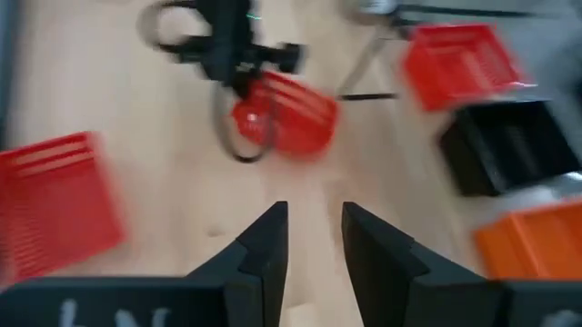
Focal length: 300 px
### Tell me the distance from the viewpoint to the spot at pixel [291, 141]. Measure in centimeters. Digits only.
45.9

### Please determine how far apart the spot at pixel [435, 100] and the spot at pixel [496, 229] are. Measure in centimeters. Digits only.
26.7

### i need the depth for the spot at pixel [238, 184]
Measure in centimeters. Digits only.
46.0

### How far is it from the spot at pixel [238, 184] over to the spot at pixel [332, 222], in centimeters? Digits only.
16.3

